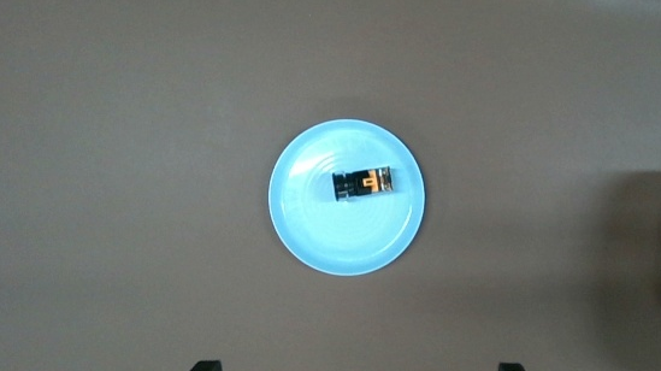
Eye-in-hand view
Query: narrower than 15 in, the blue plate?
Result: Yes.
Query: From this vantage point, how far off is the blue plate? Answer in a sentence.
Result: It's about 22.5 in away.
